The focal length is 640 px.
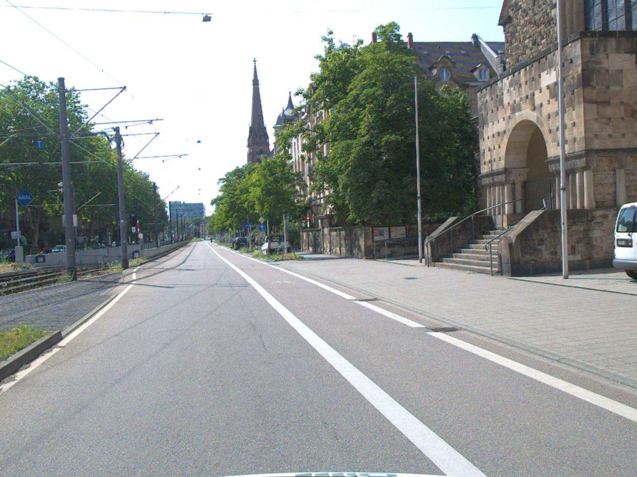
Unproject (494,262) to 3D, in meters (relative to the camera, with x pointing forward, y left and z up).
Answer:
(20.75, -5.65, -0.73)

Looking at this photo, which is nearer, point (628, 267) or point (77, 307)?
point (77, 307)

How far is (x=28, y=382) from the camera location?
280 inches

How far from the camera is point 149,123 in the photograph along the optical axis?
2491cm

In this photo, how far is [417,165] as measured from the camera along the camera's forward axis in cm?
3368

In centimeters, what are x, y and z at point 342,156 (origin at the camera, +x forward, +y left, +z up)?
(3391, -130, 412)

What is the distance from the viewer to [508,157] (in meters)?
24.4

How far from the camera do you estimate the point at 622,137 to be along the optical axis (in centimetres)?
1959

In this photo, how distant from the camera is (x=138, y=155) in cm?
3584

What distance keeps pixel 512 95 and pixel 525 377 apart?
18.4 metres

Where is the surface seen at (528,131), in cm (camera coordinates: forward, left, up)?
(2392, -778, 379)

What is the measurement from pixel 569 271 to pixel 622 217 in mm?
2144

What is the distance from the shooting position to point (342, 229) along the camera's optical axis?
39508 millimetres

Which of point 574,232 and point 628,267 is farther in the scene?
point 574,232

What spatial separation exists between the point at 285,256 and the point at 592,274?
82.0ft

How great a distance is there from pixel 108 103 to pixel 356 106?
51.8ft

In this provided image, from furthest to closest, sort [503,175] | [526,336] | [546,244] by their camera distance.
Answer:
1. [503,175]
2. [546,244]
3. [526,336]

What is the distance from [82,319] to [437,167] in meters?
25.9

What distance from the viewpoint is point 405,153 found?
3732cm

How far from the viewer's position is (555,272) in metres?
19.1

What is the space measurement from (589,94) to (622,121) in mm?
1334

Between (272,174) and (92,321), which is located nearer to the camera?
(92,321)

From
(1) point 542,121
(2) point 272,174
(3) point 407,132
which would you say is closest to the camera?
(1) point 542,121
